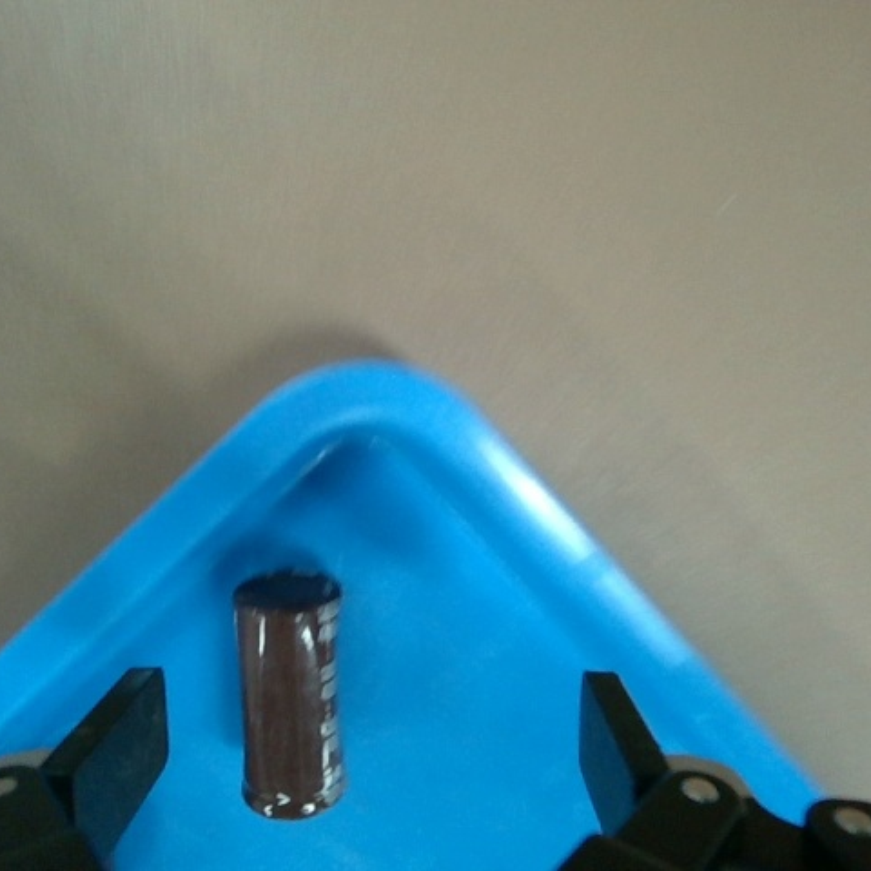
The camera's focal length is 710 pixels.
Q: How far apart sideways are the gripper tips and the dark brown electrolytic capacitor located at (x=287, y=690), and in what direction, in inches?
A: Approximately 1.0 in left.
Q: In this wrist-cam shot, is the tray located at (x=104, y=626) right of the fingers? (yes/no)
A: No.
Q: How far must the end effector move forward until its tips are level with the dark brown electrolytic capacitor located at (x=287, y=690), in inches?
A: Around 0.9 in to go.
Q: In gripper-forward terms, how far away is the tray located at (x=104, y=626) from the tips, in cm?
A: About 0.6 cm along the axis.
